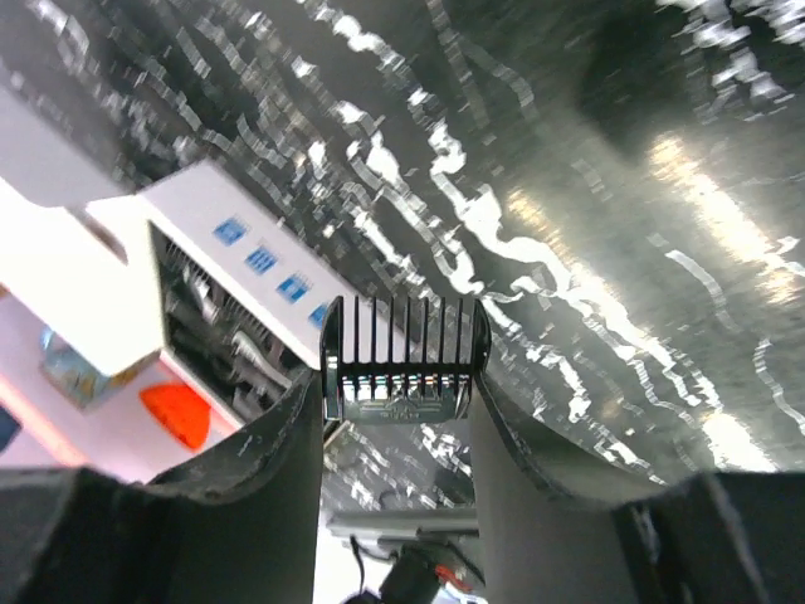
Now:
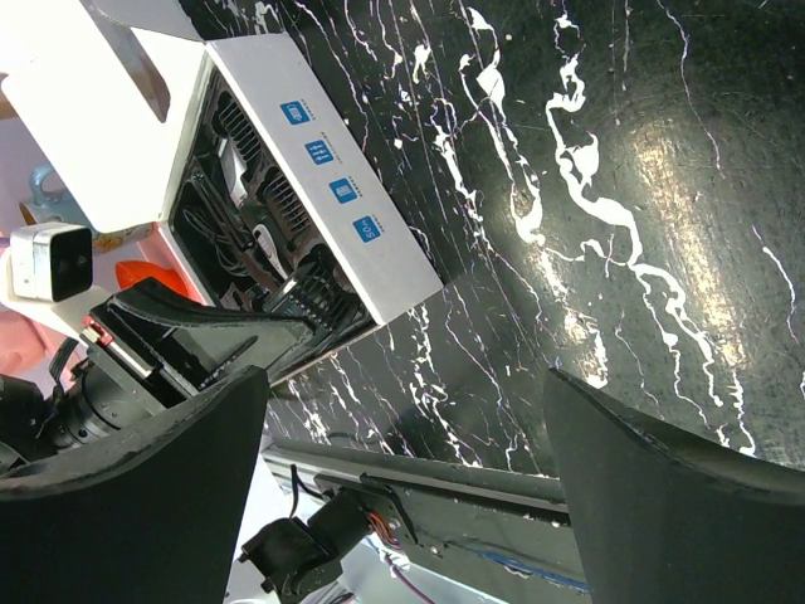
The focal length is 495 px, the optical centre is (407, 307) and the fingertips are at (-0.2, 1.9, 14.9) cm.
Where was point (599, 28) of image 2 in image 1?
[446, 97]
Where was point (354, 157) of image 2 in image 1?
[296, 253]
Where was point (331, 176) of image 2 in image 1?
[276, 281]
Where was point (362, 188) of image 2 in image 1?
[310, 279]
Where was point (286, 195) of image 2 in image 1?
[243, 308]
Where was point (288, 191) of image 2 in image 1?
[242, 306]
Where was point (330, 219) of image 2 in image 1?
[285, 320]
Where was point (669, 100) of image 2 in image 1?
[527, 144]
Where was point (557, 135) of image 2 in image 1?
[453, 194]
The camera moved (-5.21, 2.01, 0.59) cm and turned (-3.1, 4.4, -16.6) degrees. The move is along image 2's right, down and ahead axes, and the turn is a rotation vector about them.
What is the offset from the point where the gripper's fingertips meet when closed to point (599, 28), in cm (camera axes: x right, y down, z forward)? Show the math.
Match in image 1: (446, 97)
Lens distortion: small
Corrected for the turn = (446, 97) rotated by (3.1, -4.4, 16.6) degrees = (472, 82)
Shift in x = 472 - 599 = -127 px
Pixels from centre = 472 - 407 = 65 px
Depth = (focal length * move right - pixels from centre * move ahead) / shift = (495 * (-5.21) - 65 * 0.59) / (-127) = (-2578.95 - 38.35) / (-127) = -2617.3 / (-127) = 20.6 cm
Right of the camera: about 8.1 cm
Down from the camera: about -11.8 cm
Offset = (right, down, depth) - fingertips = (8.1, -11.8, 20.6) - (-0.2, 1.9, 14.9) = (8.3, -13.7, 5.7) cm
Would closing now pinch that exact spot? no
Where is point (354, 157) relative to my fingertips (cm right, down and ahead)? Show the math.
Match in image 1: (296, 253)
Lens distortion: small
Corrected for the turn = (296, 253) rotated by (3.1, -4.4, 16.6) degrees = (279, 189)
Shift in x = 279 - 354 = -75 px
Pixels from centre = 279 - 407 = -128 px
Depth = (focal length * move right - pixels from centre * move ahead) / shift = (495 * (-5.21) - (-128) * 0.59) / (-75) = (-2578.95 - (-75.52)) / (-75) = -2503.43 / (-75) = 33.4 cm
Right of the camera = (x - centre x) * depth / focal length = (354 - 407) * 33.4 / 495 = -3.6 cm
Down from the camera = (y - centre y) * depth / focal length = (157 - 307) * 33.4 / 495 = -10.1 cm
Offset = (right, down, depth) - fingertips = (-3.6, -10.1, 33.4) - (-0.2, 1.9, 14.9) = (-3.4, -12.0, 18.5) cm
Would closing now pinch that exact spot? no
